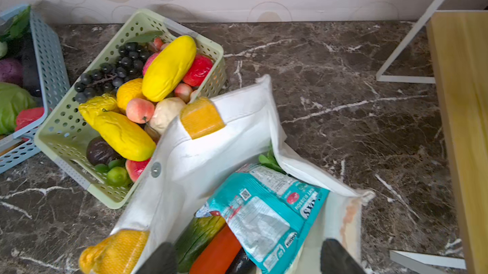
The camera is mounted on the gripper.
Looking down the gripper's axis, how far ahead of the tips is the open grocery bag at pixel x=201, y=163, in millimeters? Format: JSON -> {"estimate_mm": 164}
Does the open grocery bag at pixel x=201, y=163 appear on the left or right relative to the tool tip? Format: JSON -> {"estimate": "left"}
